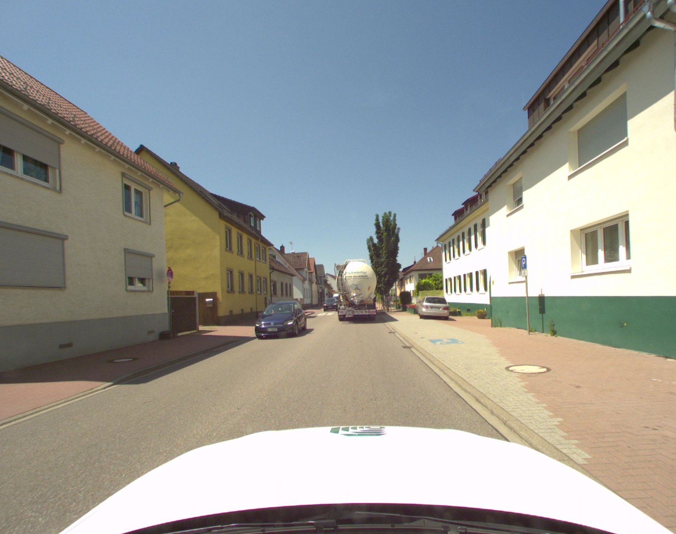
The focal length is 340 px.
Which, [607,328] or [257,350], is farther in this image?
[257,350]

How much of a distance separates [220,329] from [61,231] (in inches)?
389

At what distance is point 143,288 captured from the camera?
13.8 m

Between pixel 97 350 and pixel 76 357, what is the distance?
969 mm

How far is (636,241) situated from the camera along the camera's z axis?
6.99 metres

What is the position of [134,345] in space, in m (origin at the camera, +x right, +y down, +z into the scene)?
(-7.34, 2.86, 12.34)

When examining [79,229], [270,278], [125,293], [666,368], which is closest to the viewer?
[666,368]

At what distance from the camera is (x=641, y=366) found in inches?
219

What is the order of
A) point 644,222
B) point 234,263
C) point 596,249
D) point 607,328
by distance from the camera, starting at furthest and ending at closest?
point 234,263, point 596,249, point 607,328, point 644,222

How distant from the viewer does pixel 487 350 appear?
8.33 m

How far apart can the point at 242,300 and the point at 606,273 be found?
21.5m

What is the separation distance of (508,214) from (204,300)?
17.2 metres

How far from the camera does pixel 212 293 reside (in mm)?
20898

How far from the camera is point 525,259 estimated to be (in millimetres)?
12157

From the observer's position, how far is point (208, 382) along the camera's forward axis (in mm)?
6484

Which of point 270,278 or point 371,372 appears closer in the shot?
point 371,372

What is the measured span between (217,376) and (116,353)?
5623 millimetres

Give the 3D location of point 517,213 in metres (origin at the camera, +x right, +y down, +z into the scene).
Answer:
(6.96, -2.04, 13.01)

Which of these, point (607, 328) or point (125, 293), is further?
point (125, 293)

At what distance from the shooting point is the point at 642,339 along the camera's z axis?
6.74 m

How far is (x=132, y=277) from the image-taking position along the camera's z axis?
42.5 ft

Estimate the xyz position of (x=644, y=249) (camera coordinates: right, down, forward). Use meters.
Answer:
(6.34, -0.35, 6.75)

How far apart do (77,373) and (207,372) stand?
2.88 metres
